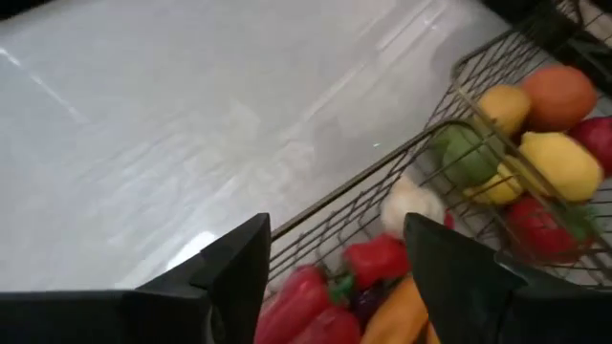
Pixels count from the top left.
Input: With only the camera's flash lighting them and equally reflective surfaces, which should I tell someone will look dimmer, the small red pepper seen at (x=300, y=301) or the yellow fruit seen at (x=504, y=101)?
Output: the yellow fruit
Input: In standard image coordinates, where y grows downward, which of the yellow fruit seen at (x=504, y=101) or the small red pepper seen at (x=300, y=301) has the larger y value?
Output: the small red pepper
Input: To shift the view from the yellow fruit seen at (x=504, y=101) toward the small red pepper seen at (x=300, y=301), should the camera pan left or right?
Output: left
